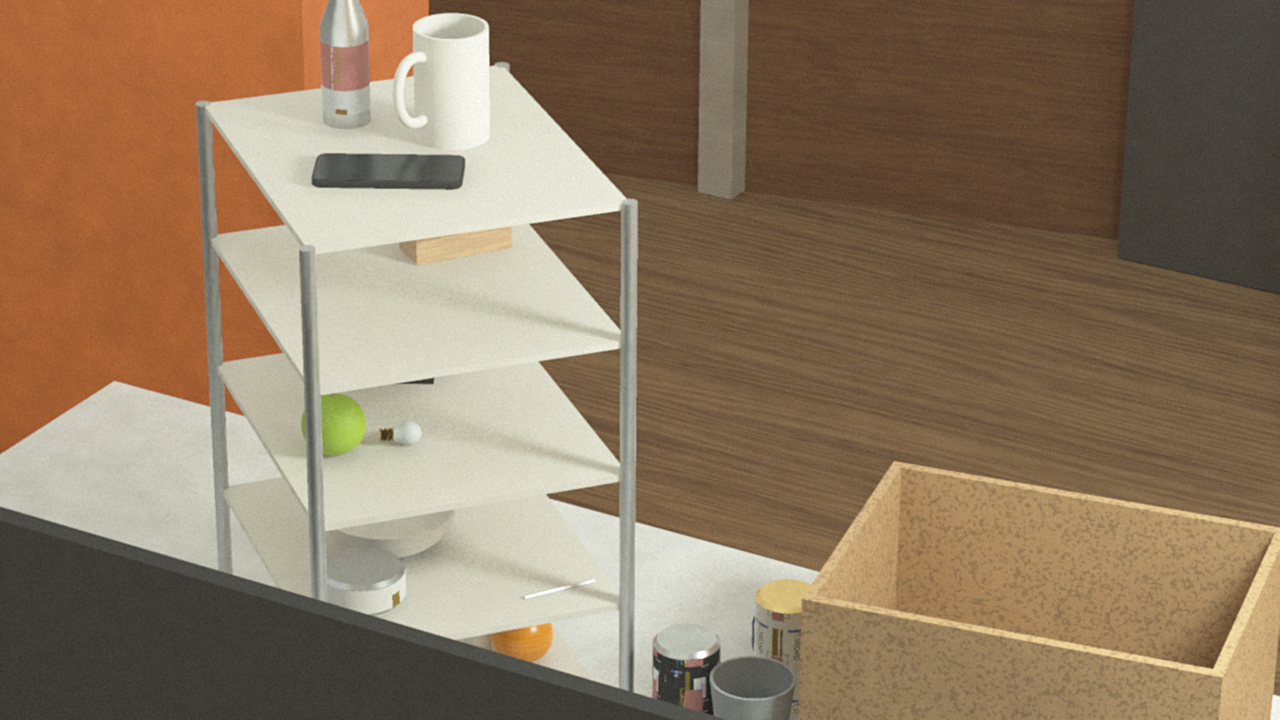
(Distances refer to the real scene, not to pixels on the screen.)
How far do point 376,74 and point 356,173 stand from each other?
3.964 feet

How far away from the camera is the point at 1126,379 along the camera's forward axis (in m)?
6.199

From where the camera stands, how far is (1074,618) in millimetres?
3745

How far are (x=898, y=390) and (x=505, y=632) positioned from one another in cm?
245.4

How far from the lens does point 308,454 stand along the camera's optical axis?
3.438m

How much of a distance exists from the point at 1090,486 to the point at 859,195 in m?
1.136

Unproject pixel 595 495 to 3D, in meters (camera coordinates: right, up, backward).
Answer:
(-0.069, -0.211, -5.817)

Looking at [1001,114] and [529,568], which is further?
[1001,114]

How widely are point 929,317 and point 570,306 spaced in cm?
288.6

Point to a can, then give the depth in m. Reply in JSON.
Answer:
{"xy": [365, 579], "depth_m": 3.604}

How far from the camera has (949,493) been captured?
3.736 metres

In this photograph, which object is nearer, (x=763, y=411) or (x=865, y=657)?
(x=865, y=657)

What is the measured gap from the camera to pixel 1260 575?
3549mm

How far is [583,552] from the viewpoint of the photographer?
3.728 m

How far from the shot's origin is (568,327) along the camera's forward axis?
353.8 centimetres

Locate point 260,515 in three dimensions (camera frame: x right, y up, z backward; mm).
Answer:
(-385, -158, -3793)

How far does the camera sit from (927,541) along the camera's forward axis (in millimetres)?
3768
